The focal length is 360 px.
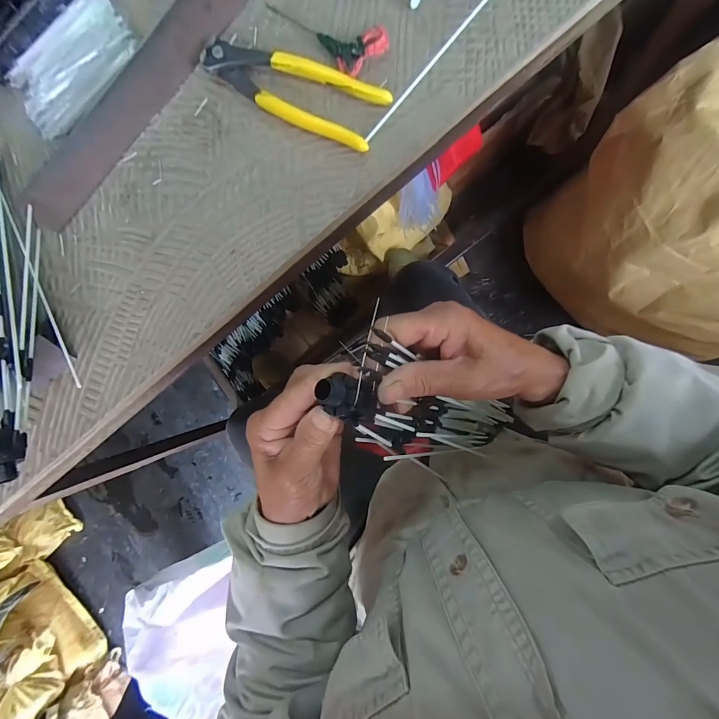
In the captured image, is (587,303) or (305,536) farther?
(587,303)

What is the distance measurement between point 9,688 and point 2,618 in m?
0.195

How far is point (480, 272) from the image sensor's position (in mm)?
1049

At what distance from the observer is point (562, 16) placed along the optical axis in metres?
0.265

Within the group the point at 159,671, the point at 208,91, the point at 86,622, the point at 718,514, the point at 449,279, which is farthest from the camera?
the point at 86,622

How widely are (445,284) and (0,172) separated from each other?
50.1 cm

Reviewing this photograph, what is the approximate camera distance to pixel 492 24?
0.895 ft

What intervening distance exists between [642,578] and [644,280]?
627 mm

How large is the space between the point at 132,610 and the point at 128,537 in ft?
2.744

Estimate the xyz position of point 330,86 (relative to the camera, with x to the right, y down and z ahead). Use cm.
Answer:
(-2.4, -22.4, 29.2)

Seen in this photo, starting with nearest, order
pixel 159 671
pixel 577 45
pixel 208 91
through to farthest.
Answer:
1. pixel 208 91
2. pixel 159 671
3. pixel 577 45

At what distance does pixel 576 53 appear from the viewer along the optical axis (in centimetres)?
78.9

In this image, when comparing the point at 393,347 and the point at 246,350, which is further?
the point at 246,350

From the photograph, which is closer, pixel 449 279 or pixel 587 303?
pixel 449 279

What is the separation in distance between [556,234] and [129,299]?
0.823m

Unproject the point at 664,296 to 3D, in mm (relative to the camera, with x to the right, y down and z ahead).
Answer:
(532, -110, 620)

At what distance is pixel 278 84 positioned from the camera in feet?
0.998

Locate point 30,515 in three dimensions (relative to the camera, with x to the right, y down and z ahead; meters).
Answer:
(-1.138, 0.539, 1.230)

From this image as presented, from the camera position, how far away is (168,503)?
1245 millimetres

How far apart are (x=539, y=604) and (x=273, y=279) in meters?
0.278

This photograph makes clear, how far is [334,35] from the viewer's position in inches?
11.58

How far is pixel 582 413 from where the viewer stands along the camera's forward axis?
0.236 metres

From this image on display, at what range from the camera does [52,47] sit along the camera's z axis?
33.1 cm
